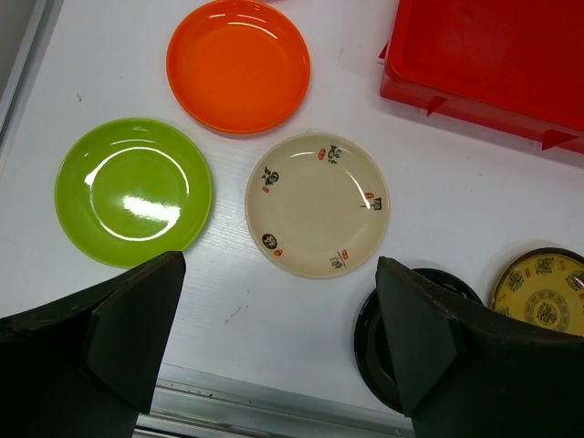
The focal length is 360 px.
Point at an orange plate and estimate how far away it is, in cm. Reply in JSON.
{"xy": [238, 58], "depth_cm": 38.4}
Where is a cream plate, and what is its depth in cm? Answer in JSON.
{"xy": [317, 198], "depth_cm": 38.2}
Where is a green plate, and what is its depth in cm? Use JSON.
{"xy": [132, 187], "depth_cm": 36.0}
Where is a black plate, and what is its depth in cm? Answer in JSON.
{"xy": [371, 349], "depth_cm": 36.3}
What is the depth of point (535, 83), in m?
0.424
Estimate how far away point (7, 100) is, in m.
0.367
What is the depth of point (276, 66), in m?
0.387
